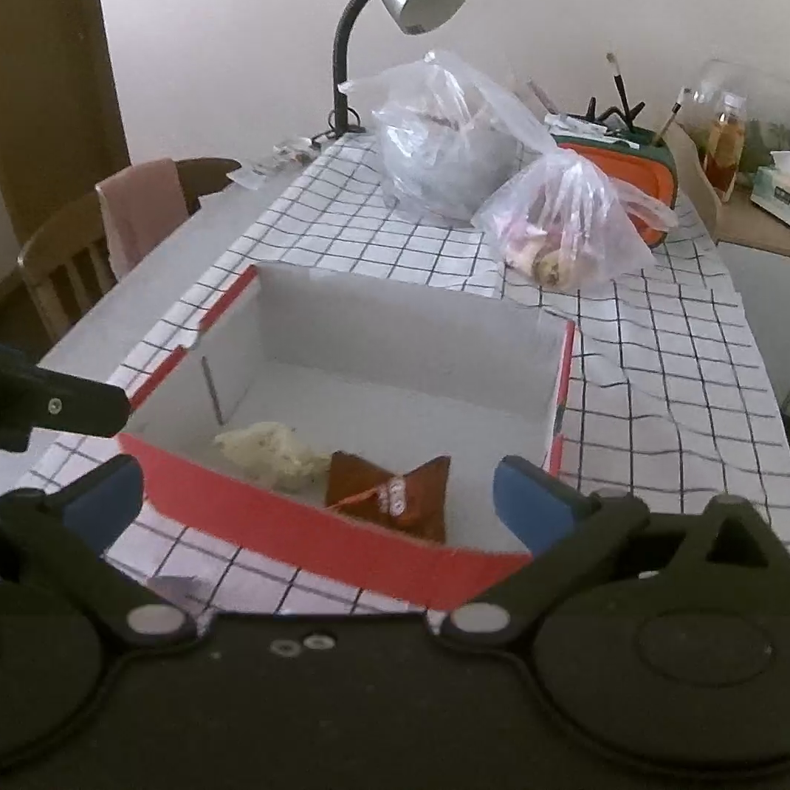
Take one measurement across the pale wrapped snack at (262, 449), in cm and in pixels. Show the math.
Real size ≈ 6.8 cm
Endpoints: (234, 429), (311, 483)
Size in pixels = √((311 − 234)² + (483 − 429)²) = 94 px
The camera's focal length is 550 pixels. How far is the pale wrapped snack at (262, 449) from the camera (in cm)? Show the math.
Distance from the camera = focal length × real size / size in pixels = 550 × 6.8 / 94 = 39.8 cm
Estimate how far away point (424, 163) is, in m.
0.683
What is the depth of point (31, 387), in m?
0.137
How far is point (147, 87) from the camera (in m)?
1.158
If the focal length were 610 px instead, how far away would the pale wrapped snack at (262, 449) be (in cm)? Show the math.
Distance from the camera = focal length × real size / size in pixels = 610 × 6.8 / 94 = 44.1 cm
